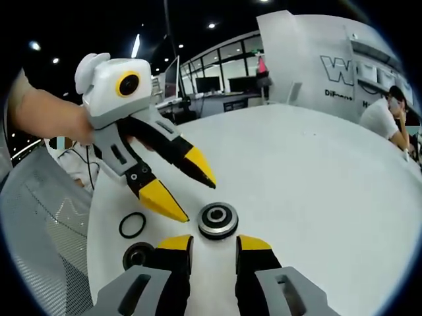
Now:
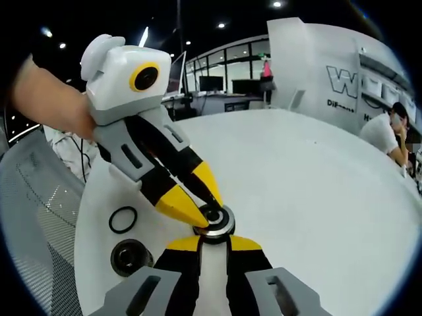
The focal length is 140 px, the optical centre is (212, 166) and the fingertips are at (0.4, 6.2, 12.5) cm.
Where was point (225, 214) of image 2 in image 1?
[228, 212]
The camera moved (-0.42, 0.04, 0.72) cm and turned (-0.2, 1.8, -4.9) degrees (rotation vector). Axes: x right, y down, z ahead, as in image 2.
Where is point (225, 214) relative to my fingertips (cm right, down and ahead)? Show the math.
Match in image 1: (228, 212)
Lens distortion: small
With the camera's turn undone = (228, 212) rotated by (0.2, -1.8, 4.9) degrees = (220, 212)
Shift in x = 220 − 225 = -5 px, too small to triangulate
Depth ≈ 13.1 cm
Right of the camera = (x − centre x) × depth / focal length = (225 − 212) × 13.1 / 140 = 1.2 cm
Down from the camera = (y − centre y) × depth / focal length = (214 − 166) × 13.1 / 140 = 4.5 cm
Offset = (right, down, depth) − fingertips = (1.2, 4.5, 13.1) − (0.4, 6.2, 12.5) = (0.8, -1.7, 0.6) cm
Would closing now pinch that exact spot? maybe
